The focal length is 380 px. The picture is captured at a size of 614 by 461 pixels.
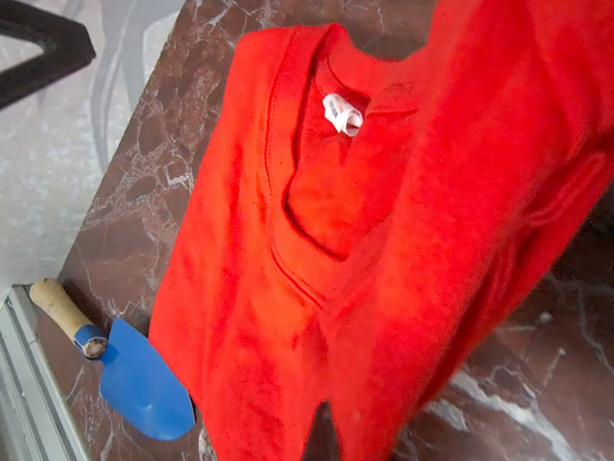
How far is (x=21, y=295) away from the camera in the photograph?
43.4 centimetres

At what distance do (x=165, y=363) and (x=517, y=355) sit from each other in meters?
0.224

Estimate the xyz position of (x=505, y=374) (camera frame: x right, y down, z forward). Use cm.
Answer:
(8.6, 5.7, 16.3)

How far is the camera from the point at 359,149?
0.167 metres

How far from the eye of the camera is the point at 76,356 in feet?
1.170

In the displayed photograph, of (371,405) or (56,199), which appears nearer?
(371,405)

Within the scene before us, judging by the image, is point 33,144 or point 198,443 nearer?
point 198,443

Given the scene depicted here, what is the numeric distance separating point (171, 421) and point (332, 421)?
22.7 cm

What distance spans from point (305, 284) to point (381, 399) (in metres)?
0.108

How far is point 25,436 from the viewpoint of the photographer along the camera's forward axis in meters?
0.384

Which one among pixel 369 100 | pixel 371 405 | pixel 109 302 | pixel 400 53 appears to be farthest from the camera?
pixel 109 302

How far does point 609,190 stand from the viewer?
10.1cm

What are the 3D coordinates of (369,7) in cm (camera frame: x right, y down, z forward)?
(3.8, -12.8, 22.3)

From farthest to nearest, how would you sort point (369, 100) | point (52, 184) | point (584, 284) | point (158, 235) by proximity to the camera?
point (52, 184)
point (158, 235)
point (369, 100)
point (584, 284)

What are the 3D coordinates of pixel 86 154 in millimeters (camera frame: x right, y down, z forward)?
(-224, -75, 414)

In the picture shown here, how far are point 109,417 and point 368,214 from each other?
0.272 meters

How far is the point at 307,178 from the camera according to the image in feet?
0.632

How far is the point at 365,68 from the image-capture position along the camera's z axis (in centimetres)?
18.9

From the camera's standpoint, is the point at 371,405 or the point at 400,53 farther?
the point at 400,53

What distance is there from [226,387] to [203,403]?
0.032m

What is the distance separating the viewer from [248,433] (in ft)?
0.686

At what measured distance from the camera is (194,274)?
25.0 cm

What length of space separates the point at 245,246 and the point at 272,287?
1.33 inches
